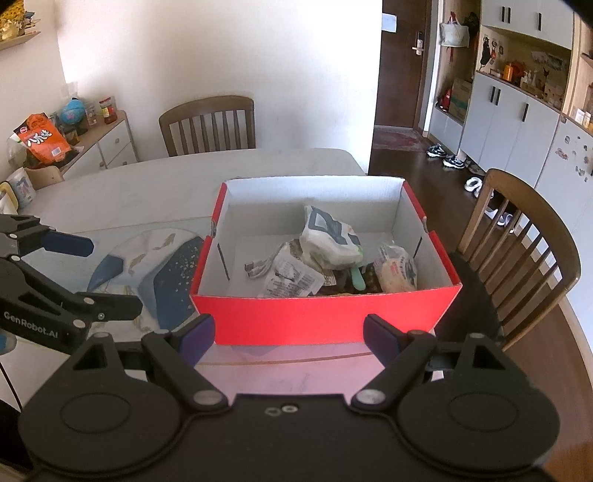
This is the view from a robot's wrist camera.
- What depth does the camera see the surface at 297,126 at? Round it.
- 1.30m
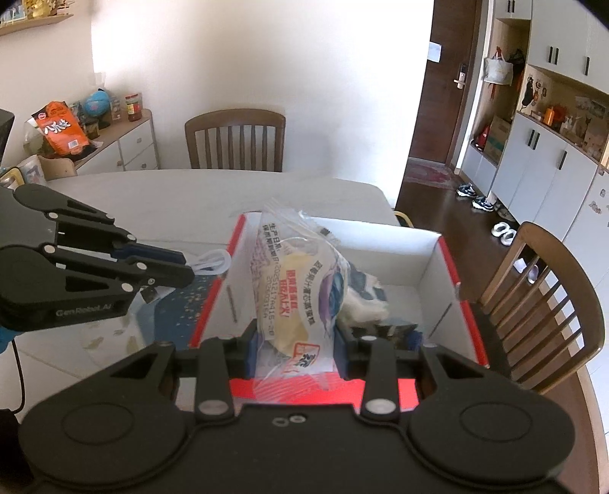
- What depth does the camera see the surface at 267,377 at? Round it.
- 0.11m
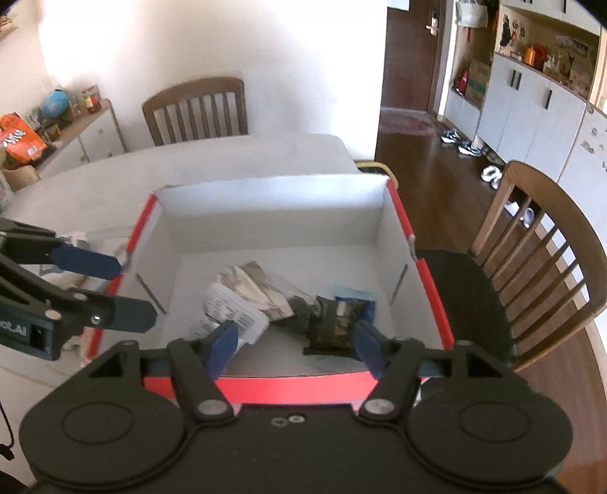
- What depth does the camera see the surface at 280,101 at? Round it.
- 1.12m
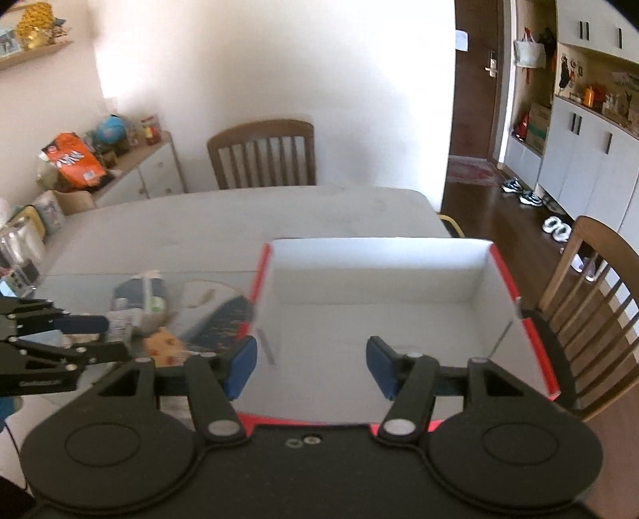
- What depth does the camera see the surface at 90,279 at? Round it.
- 0.50m
